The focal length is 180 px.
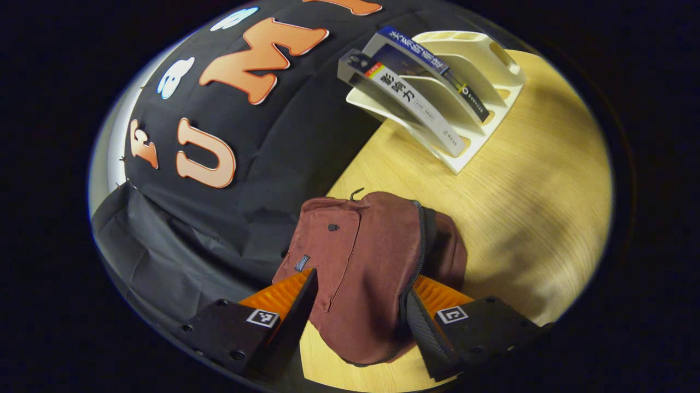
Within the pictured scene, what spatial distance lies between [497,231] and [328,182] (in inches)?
23.78

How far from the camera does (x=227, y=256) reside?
0.669m

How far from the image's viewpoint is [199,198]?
1.911 ft

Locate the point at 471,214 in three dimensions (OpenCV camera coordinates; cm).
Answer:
(15.5, 1.9, 18.2)

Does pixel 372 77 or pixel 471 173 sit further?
pixel 471 173

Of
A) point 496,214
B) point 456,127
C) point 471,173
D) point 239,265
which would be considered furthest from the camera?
point 239,265

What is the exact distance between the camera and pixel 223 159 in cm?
49.4

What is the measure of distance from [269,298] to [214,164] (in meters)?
0.649

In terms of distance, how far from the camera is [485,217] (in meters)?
0.162

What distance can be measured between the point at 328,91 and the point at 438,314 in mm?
590

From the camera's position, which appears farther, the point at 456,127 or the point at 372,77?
the point at 456,127

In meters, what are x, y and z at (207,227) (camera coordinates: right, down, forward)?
(-0.709, 0.153, 0.657)

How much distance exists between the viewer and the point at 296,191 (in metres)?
0.663

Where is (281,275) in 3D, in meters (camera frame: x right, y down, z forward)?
(-0.162, 0.204, 0.365)

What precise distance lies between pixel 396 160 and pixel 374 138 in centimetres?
21.3

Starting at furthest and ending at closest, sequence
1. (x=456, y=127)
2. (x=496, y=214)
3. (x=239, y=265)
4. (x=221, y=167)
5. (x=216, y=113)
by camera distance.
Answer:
(x=239, y=265) > (x=221, y=167) > (x=216, y=113) > (x=456, y=127) > (x=496, y=214)

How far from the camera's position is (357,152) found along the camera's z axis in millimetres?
626

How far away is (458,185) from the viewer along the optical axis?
21.8 cm

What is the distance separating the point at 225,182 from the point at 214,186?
0.070 meters

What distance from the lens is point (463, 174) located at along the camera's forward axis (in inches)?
8.48

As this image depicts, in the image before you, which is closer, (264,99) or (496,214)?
(496,214)

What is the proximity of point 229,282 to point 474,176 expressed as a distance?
939 millimetres

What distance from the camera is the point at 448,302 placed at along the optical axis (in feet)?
0.252
